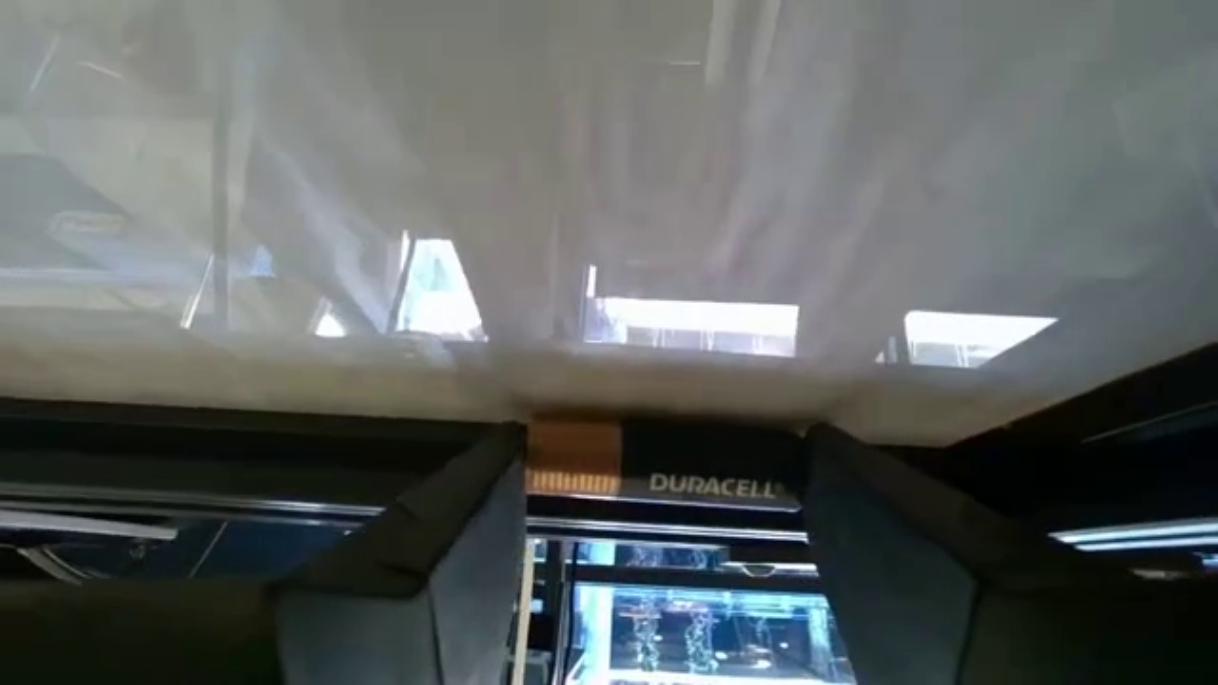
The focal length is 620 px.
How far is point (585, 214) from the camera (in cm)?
5.8
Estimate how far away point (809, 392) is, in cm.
9.4
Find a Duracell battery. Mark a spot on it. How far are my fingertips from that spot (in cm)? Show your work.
Where the fingertips would meet: pixel (668, 447), depth ≈ 10.9 cm
Duracell battery: pixel (644, 459), depth ≈ 10.4 cm
Ahead = object depth - fingertip depth = 10.4 - 10.9 = -0.5 cm
Right of the fingertips ≈ -0.4 cm
Down from the fingertips ≈ 0.1 cm
Straight-line distance = √(ahead² + right² + down²) = √((-0.5)² + (-0.4)² + 0.1²) = 0.6 cm
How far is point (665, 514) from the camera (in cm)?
12.2
